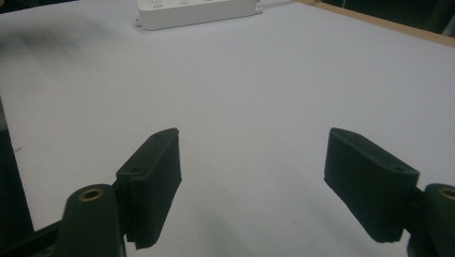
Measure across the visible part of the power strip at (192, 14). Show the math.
True size ≈ 19.0 cm
Edge pixels: (140, 14), (250, 14)
Apparent size = 250 - 140 = 110 px
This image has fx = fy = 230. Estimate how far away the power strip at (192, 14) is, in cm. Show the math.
Depth = focal length · true size / apparent size = 230 · 19.0 / 110 = 39.7 cm
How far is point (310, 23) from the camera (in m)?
0.399
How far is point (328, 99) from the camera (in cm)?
24.6
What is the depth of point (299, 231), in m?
0.148
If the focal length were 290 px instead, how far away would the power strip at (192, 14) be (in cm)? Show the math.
Depth = focal length · true size / apparent size = 290 · 19.0 / 110 = 50.1 cm
